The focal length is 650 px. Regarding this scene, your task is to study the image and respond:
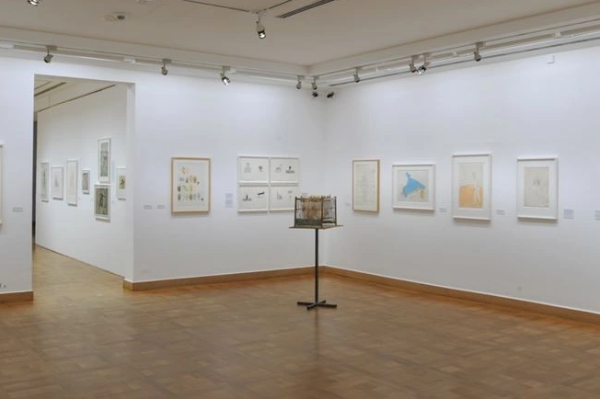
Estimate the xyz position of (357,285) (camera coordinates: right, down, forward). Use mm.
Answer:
(1029, 1498, 11359)

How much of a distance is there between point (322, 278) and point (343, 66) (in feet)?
12.9

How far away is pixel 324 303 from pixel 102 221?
18.4ft

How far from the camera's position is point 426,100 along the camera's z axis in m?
10.5

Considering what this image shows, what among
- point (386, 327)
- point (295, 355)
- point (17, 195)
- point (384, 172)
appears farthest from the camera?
point (384, 172)

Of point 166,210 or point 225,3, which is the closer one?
point 225,3

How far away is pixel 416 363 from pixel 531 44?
4608 mm

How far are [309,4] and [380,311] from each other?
4.23 meters

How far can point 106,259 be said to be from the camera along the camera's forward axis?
12.8 metres

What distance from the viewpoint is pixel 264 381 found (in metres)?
5.86

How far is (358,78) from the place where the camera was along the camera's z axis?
35.8ft

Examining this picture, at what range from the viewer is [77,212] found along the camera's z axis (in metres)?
14.4

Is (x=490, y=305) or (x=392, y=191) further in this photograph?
(x=392, y=191)

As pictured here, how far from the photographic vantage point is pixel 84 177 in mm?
13812

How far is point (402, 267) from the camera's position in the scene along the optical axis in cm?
1091

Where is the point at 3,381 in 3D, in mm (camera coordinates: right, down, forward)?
(-2627, 1612, 5971)

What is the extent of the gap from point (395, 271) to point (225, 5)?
5.55m

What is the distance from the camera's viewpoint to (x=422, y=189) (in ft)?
34.4

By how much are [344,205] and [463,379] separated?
21.4 feet

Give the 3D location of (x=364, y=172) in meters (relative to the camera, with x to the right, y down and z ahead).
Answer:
(1.19, -0.50, 11.66)

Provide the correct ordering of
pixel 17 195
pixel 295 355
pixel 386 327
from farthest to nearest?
1. pixel 17 195
2. pixel 386 327
3. pixel 295 355

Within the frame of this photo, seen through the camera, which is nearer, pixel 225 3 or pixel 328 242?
pixel 225 3

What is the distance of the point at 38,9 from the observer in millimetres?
7987
